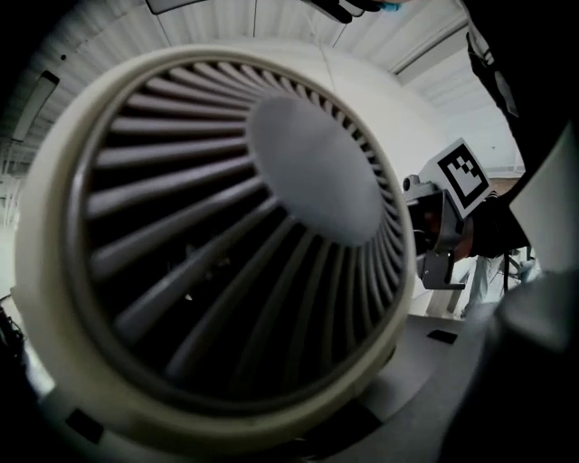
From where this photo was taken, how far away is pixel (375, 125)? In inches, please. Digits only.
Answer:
29.0
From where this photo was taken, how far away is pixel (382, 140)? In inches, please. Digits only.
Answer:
30.1
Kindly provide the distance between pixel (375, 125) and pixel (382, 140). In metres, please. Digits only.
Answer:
0.123
